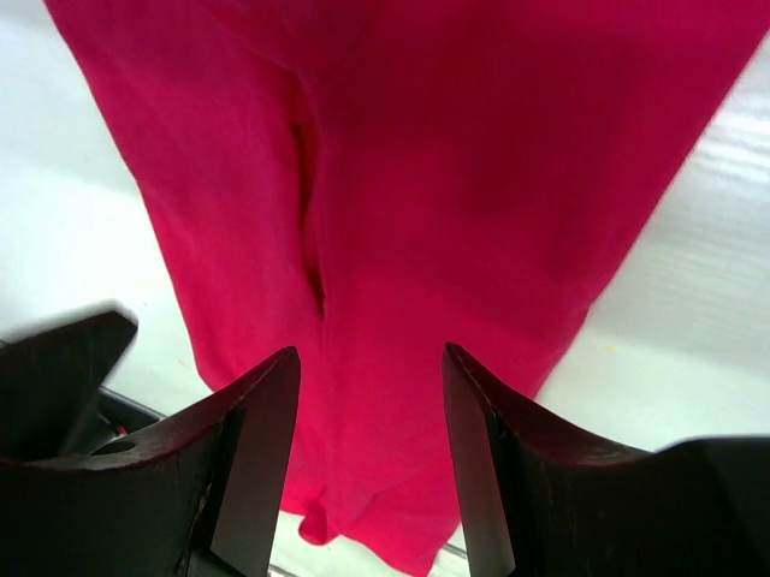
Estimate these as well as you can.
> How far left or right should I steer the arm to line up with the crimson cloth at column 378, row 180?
Right by 0.2 cm.
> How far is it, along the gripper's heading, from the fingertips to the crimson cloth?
About 5.9 cm.
